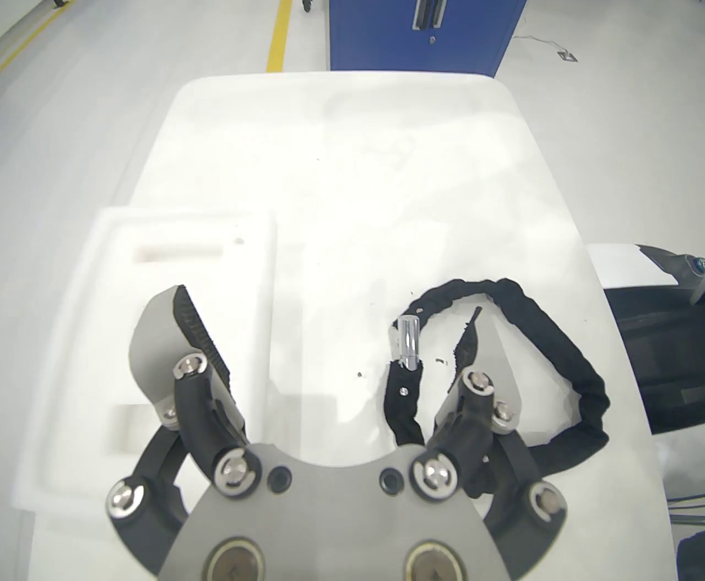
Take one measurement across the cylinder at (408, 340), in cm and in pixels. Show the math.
True size ≈ 5.0 cm
Opposite edges: (408, 314), (408, 369)
Apparent size = 369 − 314 = 55 px
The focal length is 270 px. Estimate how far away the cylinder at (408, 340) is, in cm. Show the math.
Depth = focal length × true size ÷ apparent size = 270 × 5.0 ÷ 55 = 24.5 cm
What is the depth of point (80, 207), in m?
1.110
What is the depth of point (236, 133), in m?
0.401
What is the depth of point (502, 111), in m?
0.420
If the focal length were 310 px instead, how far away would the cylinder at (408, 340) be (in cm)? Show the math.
Depth = focal length × true size ÷ apparent size = 310 × 5.0 ÷ 55 = 28.2 cm
